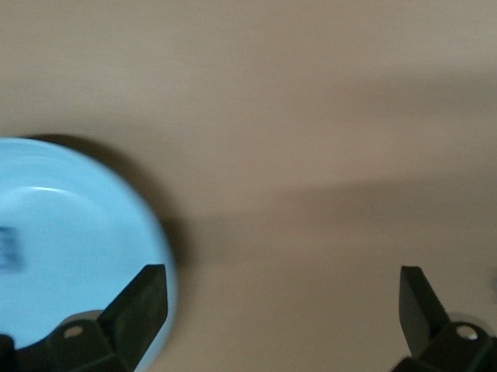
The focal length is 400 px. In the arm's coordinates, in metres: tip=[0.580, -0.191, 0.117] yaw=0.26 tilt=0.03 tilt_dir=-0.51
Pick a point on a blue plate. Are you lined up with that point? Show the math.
Blue plate: at (67, 234)
Spot straight below the gripper: (290, 206)
Error right in the image ≈ -0.162 m
Error up in the image ≈ -0.017 m
Image right, in the arm's axes = (cos(yaw), sin(yaw)) = (cos(0.26), sin(0.26)) = (0.966, 0.257)
Image up, in the arm's axes = (-sin(yaw), cos(yaw)) = (-0.257, 0.966)
Move = error right * image right + error up * image up = -0.162 * (0.966, 0.257) + (-0.017) * (-0.257, 0.966) = (-0.152, -0.058) m
New position = tip + move = (0.580, -0.191) + (-0.152, -0.058) = (0.428, -0.249) m
Distance to move = sqrt((-0.152)^2 + (-0.058)^2) = 0.163 m
Lined up (within 0.02 m)? 0.163 >= 0.02, so no
